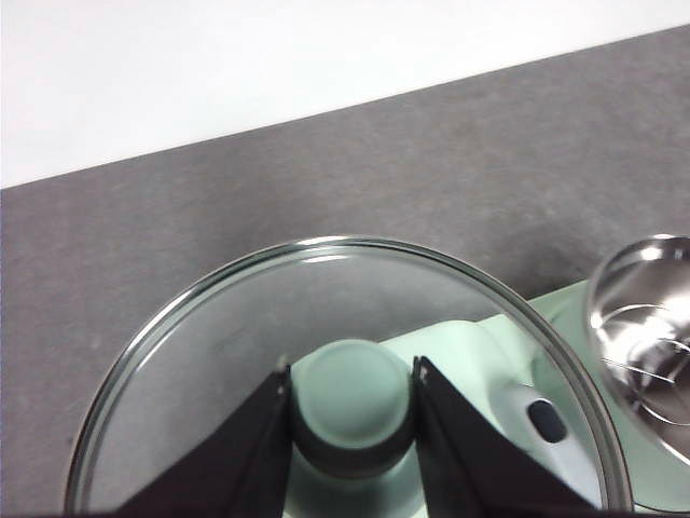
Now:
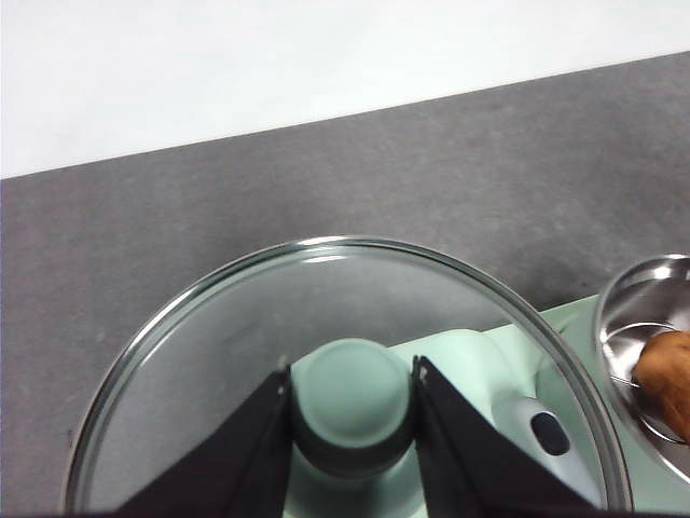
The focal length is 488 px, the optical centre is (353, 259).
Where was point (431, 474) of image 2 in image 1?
on the gripper
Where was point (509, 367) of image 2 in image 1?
[505, 356]
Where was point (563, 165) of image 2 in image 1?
[551, 150]
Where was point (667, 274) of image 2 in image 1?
[656, 255]
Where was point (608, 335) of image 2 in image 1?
[603, 318]
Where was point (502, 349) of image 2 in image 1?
[498, 338]
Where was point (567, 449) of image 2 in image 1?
[565, 436]
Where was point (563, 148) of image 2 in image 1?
[550, 132]
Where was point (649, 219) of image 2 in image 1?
[639, 200]
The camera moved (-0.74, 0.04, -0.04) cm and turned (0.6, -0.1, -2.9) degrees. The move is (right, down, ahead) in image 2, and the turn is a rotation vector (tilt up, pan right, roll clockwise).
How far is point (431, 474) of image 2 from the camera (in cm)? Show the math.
In image 1: it moves with the camera, so can't triangulate
Depth by eye ~ 10.0 cm
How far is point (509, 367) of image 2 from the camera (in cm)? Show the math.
In image 1: (505, 356)
Lens distortion: small
Without the rotation = (505, 356) rotated by (-0.6, 0.1, 2.9) degrees = (501, 369)
Shift in x = 501 - 509 = -8 px, too small to triangulate
Depth by eye ~ 32.4 cm
